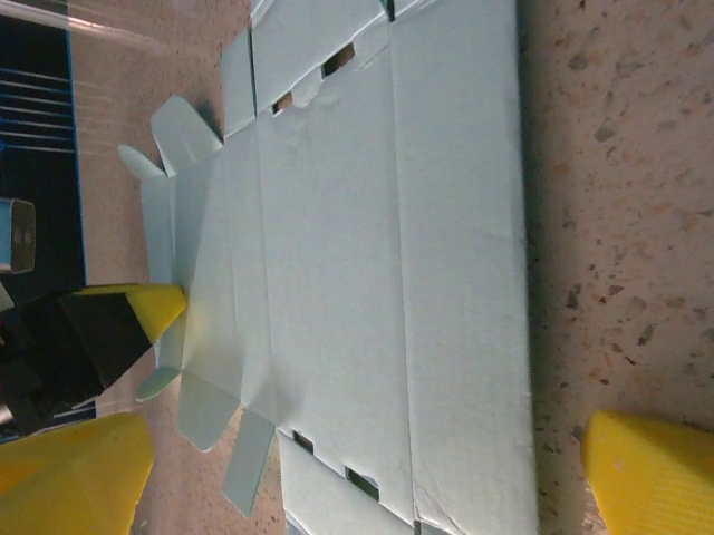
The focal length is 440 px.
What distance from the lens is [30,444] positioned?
3.04 inches

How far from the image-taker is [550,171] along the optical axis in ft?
0.334

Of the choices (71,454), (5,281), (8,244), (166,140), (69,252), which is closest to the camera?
(71,454)

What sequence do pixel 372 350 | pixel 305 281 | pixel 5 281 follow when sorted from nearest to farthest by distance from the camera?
pixel 372 350
pixel 305 281
pixel 5 281

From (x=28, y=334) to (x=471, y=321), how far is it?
0.790 feet

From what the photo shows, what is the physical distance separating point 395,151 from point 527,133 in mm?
45

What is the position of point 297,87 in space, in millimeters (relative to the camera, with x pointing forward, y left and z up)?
(180, 25, 77)

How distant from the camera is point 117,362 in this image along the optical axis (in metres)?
0.256

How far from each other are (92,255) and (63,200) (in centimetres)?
17.3

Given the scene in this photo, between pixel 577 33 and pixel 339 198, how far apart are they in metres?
0.092

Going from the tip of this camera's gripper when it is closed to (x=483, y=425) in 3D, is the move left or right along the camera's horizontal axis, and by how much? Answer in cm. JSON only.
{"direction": "right", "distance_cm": 3.3}

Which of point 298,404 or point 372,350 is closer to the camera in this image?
point 372,350

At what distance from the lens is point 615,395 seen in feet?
0.309

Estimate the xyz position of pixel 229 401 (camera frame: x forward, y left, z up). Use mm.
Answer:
(259, 77, -77)

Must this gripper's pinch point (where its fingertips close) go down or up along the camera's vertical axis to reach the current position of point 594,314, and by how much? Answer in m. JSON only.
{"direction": "up", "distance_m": 0.025}

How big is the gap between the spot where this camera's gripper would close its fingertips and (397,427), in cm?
5.9

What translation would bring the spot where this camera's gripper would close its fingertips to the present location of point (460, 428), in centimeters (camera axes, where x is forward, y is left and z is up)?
(3.5, -2.8, -1.1)

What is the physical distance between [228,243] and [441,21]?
0.539 feet

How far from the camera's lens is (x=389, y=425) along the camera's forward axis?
0.495 ft

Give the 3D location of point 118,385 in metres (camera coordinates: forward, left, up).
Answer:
(0.492, 0.272, -0.129)

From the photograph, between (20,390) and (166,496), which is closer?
(20,390)

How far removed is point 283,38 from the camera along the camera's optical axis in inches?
7.31

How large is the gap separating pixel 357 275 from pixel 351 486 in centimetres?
8.3

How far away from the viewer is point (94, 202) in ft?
1.843

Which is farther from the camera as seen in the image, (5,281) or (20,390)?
(5,281)

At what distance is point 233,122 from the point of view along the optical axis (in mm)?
228

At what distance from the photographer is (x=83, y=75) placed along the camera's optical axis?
21.85 inches
